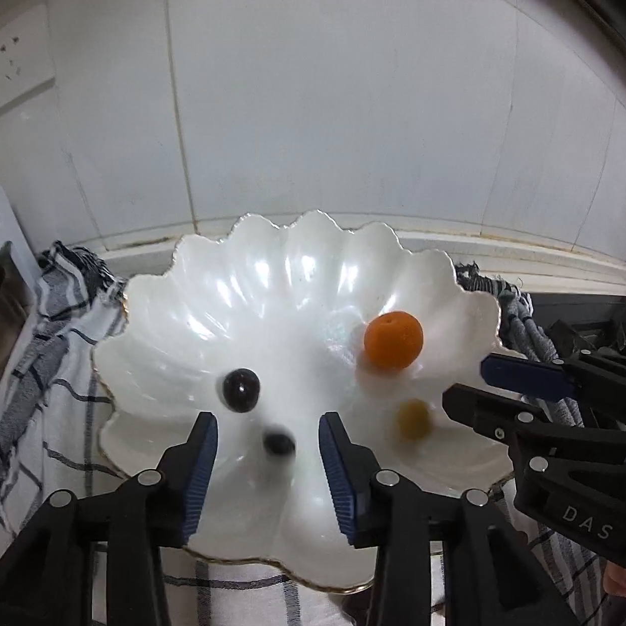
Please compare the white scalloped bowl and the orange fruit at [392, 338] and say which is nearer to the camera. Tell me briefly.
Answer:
The orange fruit is closest.
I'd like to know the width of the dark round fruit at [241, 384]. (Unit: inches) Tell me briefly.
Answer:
I'd estimate 1.0 inches.
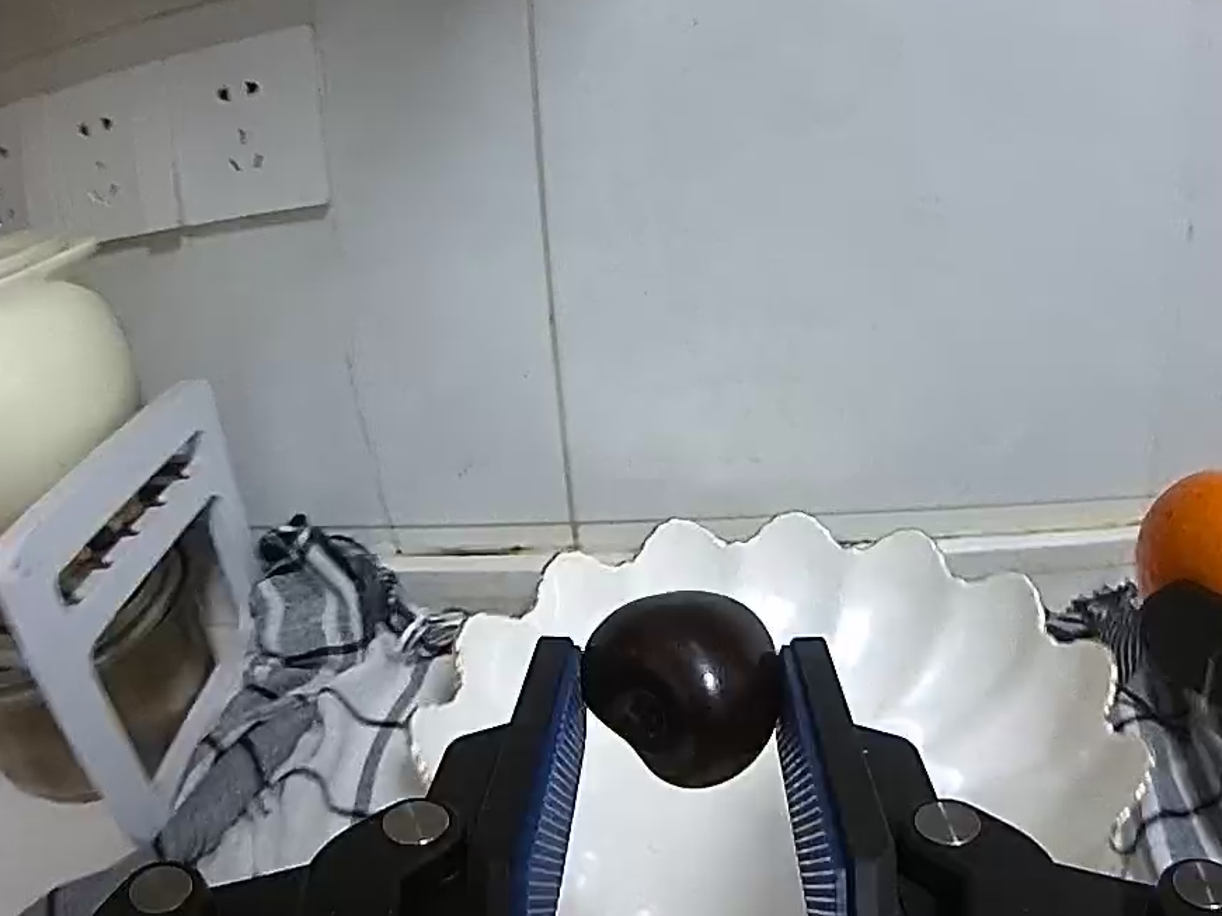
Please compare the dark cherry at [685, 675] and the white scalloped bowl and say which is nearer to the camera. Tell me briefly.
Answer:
The dark cherry is closest.
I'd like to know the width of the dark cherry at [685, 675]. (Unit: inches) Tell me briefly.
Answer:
I'd estimate 1.1 inches.
